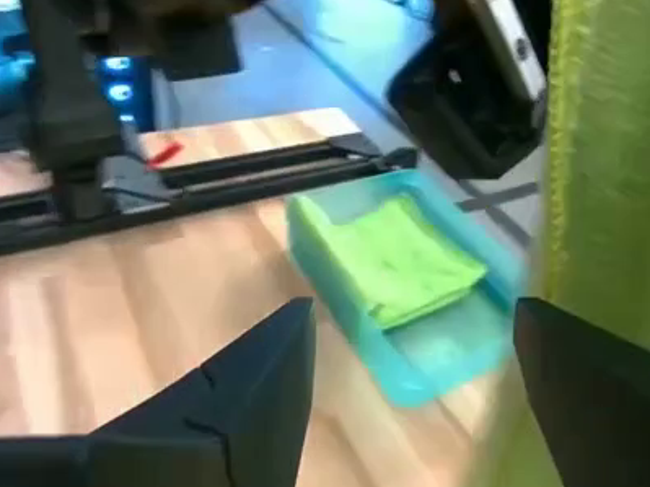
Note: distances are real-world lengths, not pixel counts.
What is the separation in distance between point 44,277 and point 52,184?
0.303 ft

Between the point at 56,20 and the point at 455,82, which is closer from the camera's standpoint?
the point at 455,82

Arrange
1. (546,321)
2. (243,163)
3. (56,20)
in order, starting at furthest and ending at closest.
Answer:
1. (243,163)
2. (56,20)
3. (546,321)

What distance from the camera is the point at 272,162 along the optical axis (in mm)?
712

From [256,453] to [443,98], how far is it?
4.18 inches

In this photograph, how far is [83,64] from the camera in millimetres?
482

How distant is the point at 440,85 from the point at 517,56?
2.3 cm

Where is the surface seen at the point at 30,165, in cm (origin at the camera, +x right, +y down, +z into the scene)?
(-35.2, -9.5, 67.1)

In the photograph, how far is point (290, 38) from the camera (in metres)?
3.295

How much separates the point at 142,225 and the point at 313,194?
0.195 m

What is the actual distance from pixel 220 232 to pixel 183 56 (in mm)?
421

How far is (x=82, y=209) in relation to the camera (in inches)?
22.55

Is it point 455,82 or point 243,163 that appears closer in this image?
point 455,82

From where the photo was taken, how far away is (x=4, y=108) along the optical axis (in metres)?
2.307

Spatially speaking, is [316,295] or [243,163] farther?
[243,163]

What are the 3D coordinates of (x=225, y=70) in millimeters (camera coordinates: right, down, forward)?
(-41, -72, 225)

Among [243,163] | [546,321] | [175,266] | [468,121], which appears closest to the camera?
[546,321]

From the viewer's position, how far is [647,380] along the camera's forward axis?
0.068 metres

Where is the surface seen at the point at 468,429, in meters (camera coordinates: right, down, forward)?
(0.129, 0.166, 0.467)

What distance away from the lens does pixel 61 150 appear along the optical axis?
0.505 metres

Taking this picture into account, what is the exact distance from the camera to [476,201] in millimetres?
2187

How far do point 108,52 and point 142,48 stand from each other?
18 mm

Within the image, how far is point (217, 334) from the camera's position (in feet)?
1.698
